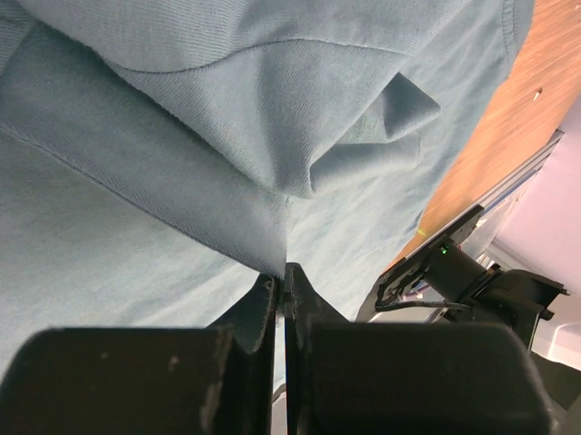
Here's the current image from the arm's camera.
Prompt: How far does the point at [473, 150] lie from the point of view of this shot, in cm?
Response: That's 34.4 cm.

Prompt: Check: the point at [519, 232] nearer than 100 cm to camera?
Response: Yes

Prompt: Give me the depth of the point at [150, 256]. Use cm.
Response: That's 15.8 cm.

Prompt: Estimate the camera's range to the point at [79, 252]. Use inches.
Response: Roughly 5.3 in from the viewpoint.

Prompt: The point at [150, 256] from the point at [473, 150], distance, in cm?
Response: ~31.5 cm

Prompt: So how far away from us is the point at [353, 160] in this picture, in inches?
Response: About 6.5 in.

